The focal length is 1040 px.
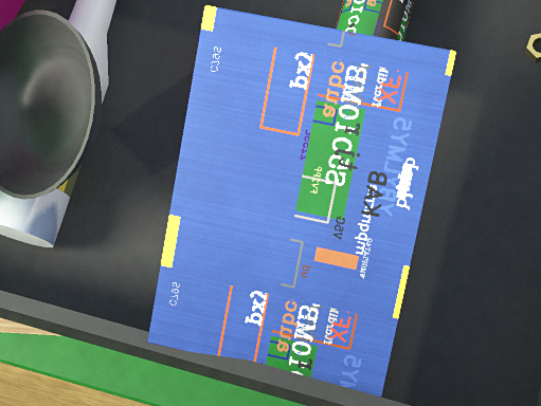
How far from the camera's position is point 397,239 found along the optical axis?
2.076ft

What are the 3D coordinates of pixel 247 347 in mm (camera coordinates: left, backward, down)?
(15, -657, 92)

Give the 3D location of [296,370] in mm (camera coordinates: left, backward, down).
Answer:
(-17, -654, 106)

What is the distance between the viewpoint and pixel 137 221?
81.7cm

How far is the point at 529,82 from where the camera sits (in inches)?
31.83

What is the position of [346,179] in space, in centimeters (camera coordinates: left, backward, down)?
(-4.6, -63.3, -1.4)

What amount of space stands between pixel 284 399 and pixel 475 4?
0.346m

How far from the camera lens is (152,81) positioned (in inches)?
33.38

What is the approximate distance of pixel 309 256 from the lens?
64.3 cm

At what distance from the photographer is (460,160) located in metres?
0.798

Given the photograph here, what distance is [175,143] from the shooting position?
83.1 centimetres

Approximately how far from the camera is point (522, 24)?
32.37 inches

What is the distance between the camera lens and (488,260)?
0.775 meters
